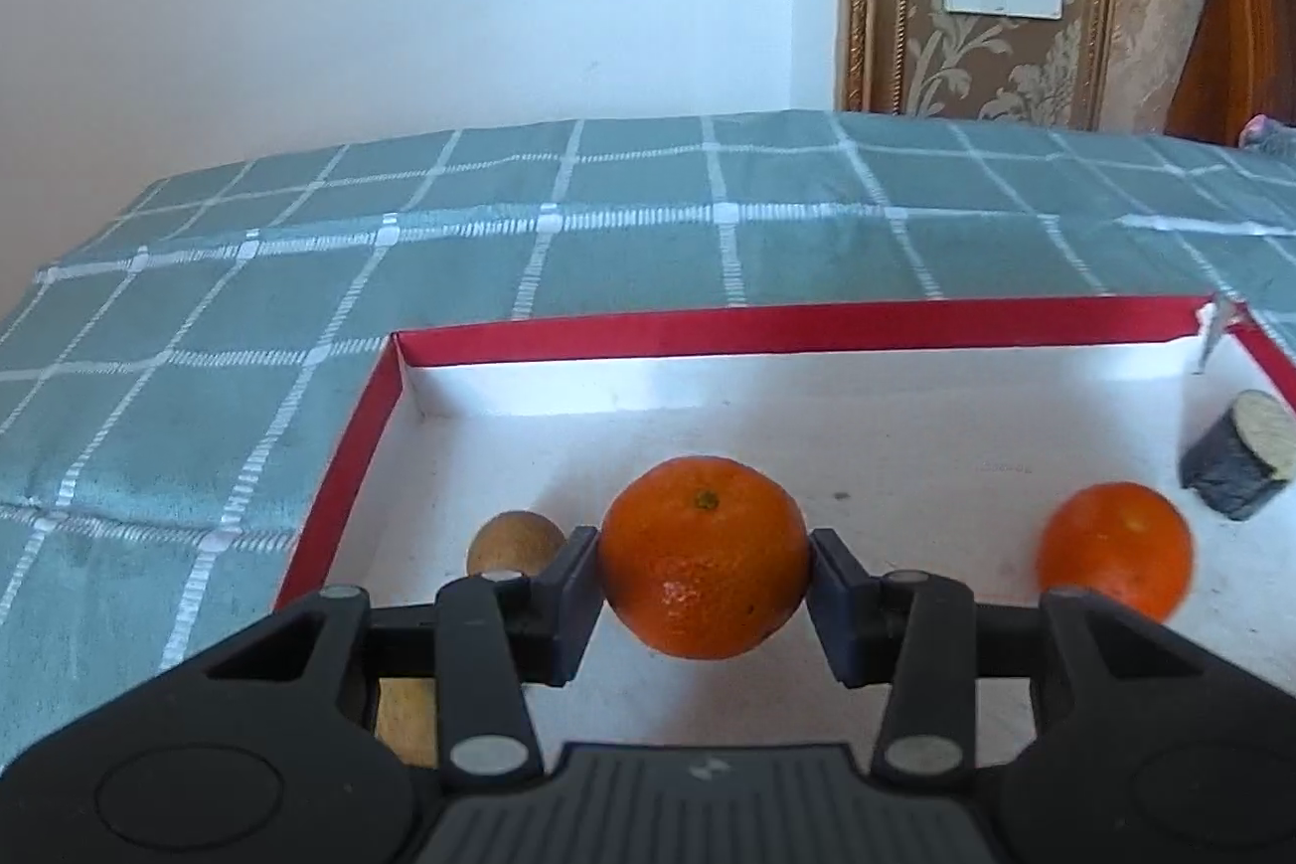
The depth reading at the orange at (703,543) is 0.132 metres.
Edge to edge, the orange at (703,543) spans 0.040 metres.
